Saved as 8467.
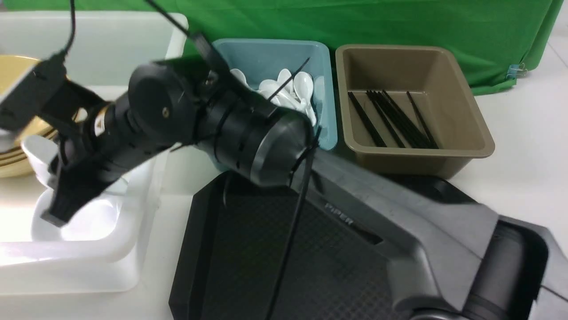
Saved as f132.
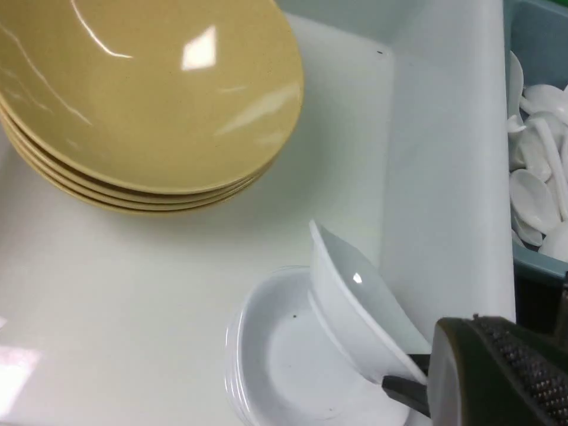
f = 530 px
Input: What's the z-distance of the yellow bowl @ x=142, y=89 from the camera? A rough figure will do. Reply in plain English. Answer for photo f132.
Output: The yellow bowl @ x=142, y=89 lies at roughly 43 cm from the camera.
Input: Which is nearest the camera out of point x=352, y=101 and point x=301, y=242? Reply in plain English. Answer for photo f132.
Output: Checking point x=352, y=101 against point x=301, y=242, the one with less depth is point x=301, y=242.
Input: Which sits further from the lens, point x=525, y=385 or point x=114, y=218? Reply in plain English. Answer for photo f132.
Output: Out of point x=114, y=218 and point x=525, y=385, the one further from the camera is point x=114, y=218.
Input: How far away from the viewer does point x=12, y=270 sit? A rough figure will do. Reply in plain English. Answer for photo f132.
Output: The camera sees point x=12, y=270 at a depth of 41 cm.
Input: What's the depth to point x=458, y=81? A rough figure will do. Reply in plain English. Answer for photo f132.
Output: The camera is separated from point x=458, y=81 by 44 cm.
